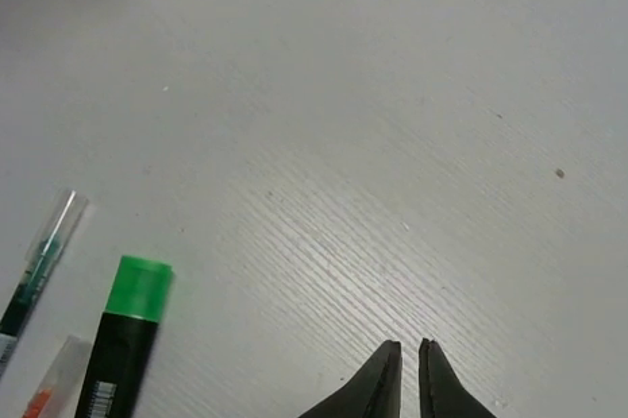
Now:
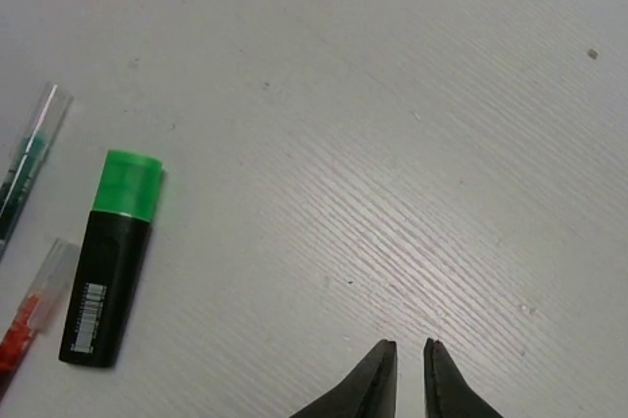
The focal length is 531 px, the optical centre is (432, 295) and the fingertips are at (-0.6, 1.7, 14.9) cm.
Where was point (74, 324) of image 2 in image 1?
out of view
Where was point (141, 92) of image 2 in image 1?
[152, 197]
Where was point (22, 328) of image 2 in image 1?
out of view
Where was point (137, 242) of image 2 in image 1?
[145, 342]
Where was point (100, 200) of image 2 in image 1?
[113, 302]
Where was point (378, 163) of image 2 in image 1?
[370, 269]
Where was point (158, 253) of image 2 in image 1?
[164, 351]
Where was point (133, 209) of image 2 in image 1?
[143, 312]
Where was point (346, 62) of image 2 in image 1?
[343, 175]
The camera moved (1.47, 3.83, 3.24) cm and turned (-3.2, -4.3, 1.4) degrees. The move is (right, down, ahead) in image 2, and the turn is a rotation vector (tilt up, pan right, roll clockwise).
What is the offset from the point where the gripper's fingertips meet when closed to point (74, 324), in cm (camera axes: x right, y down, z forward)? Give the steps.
Match in image 1: out of view, so can't triangulate
Depth ≈ 24.5 cm
Right of the camera ≈ -16.7 cm
Down from the camera ≈ 1.4 cm
From the fingertips = (right, down, depth) - fingertips = (-16.7, 1.4, 24.5) - (-0.6, 1.7, 14.9) = (-16.1, -0.3, 9.6) cm
Would the fingertips close on that exact spot? no
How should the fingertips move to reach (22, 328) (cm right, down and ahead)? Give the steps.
Match in image 1: out of view, so can't triangulate
Depth ≈ 24.8 cm
Right of the camera ≈ -19.5 cm
Down from the camera ≈ 1.6 cm
From the fingertips = (right, down, depth) - fingertips = (-19.5, 1.6, 24.8) - (-0.6, 1.7, 14.9) = (-18.9, -0.1, 9.9) cm
Would the fingertips close on that exact spot? no
